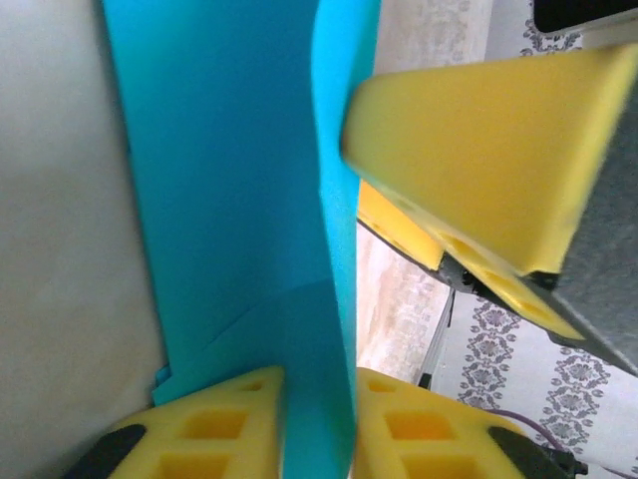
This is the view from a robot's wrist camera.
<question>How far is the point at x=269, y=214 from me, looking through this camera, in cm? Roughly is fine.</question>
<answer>6 cm</answer>
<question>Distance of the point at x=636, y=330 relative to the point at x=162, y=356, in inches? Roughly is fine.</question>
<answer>3 in</answer>
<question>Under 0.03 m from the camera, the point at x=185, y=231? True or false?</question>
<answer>false</answer>
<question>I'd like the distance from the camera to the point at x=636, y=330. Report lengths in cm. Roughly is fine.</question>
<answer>6 cm</answer>
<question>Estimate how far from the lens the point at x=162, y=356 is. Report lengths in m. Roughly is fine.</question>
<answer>0.07 m</answer>
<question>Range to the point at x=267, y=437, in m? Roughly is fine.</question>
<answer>0.06 m</answer>
